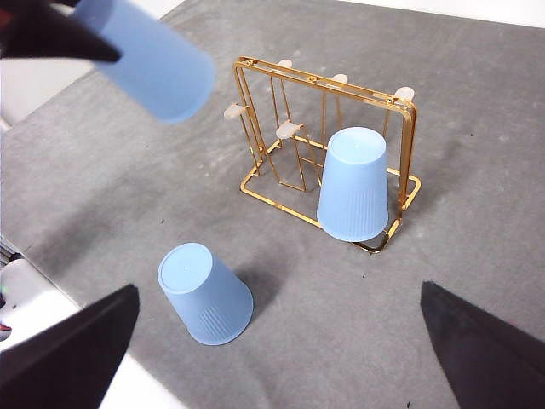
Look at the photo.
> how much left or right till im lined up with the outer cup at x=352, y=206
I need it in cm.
7.4 centimetres right
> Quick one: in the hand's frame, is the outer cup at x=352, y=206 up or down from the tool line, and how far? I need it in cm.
7.1 centimetres down
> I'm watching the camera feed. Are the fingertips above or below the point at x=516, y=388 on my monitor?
above
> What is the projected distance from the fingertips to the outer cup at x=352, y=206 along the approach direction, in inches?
10.0 inches
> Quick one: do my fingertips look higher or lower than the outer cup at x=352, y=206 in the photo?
lower
